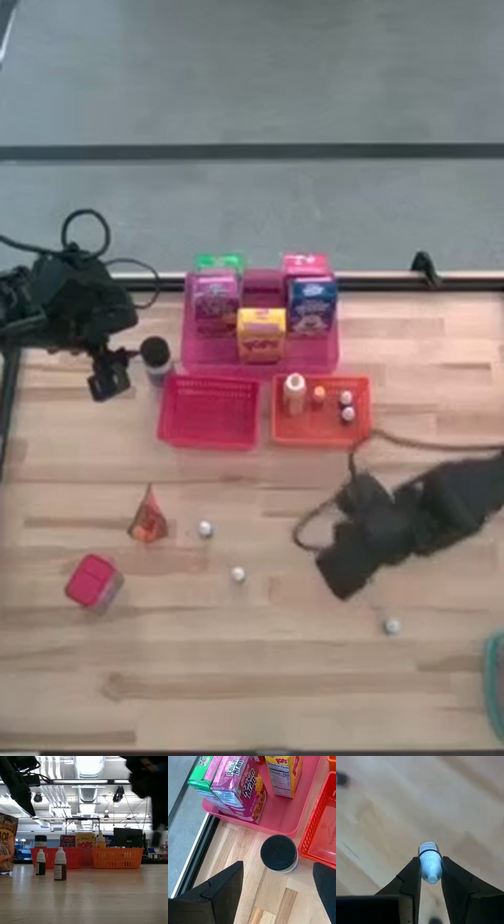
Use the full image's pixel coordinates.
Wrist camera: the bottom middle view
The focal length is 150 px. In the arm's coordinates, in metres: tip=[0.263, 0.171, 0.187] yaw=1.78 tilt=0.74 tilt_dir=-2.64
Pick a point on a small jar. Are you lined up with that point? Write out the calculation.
Small jar: at (279, 853)
Where the gripper would land if lowered straight down: (296, 884)
Offset right in the picture: about -0.010 m
Offset up in the picture: about 0.029 m
Picture right, in the arm's axes = (cos(yaw), sin(yaw)) = (cos(1.78), sin(1.78)) = (-0.208, 0.978)
Picture up, in the arm's axes = (-sin(yaw), cos(yaw)) = (-0.978, -0.208)
Move = offset right * picture right + offset up * picture up = -0.010 * (-0.208, 0.978) + 0.029 * (-0.978, -0.208) = (-0.026, -0.016) m
Goal = tip + move = (0.263, 0.171) + (-0.026, -0.016) = (0.237, 0.155) m
Length of the move = sqrt((-0.026)^2 + (-0.016)^2) = 0.031 m
Lined up (within 0.02 m)? 0.031 >= 0.02, so no
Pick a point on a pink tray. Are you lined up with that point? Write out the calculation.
Pink tray: at (275, 814)
Where the gripper would land if lowered straight down: (296, 884)
Offset right in the picture: about -0.032 m
Offset up in the picture: about 0.143 m
Picture right, in the arm's axes = (cos(yaw), sin(yaw)) = (cos(1.78), sin(1.78)) = (-0.208, 0.978)
Picture up, in the arm's axes = (-sin(yaw), cos(yaw)) = (-0.978, -0.208)
Move = offset right * picture right + offset up * picture up = -0.032 * (-0.208, 0.978) + 0.143 * (-0.978, -0.208) = (-0.133, -0.061) m
Goal = tip + move = (0.263, 0.171) + (-0.133, -0.061) = (0.130, 0.110) m
Length of the move = sqrt((-0.133)^2 + (-0.061)^2) = 0.146 m
Lined up (within 0.02 m)? 0.146 >= 0.02, so no
